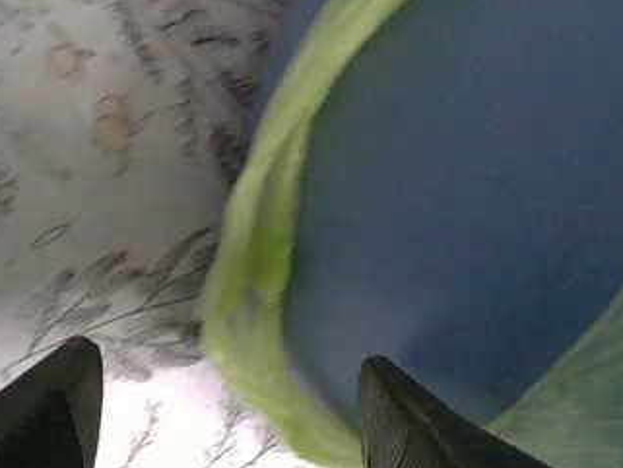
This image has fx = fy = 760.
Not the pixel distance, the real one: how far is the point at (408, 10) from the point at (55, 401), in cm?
The distance of the point at (408, 10) from the point at (55, 401) is about 9.9 centimeters.
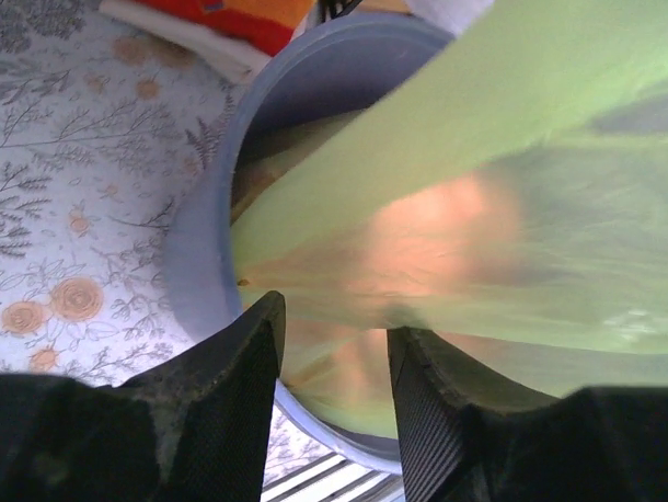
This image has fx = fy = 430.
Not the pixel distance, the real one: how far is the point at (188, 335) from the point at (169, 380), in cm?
The distance of the point at (188, 335) from the point at (169, 380) is about 36.2 centimeters.
